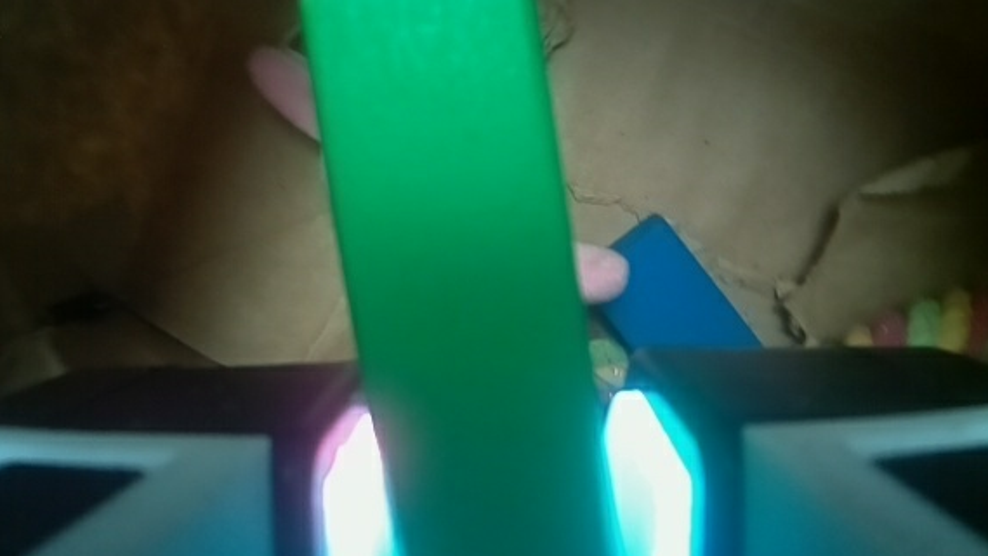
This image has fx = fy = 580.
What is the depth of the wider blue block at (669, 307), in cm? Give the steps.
True size ≈ 3.2 cm
Edges: (623, 344), (710, 276)
Size in the image = √((710 − 623)² + (344 − 276)²) = 110 px
Distance = focal length × true size ÷ size in the image = 580 × 3.2 ÷ 110 = 16.9 cm
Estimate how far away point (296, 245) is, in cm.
18.1
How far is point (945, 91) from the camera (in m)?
0.17
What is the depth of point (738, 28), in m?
0.17
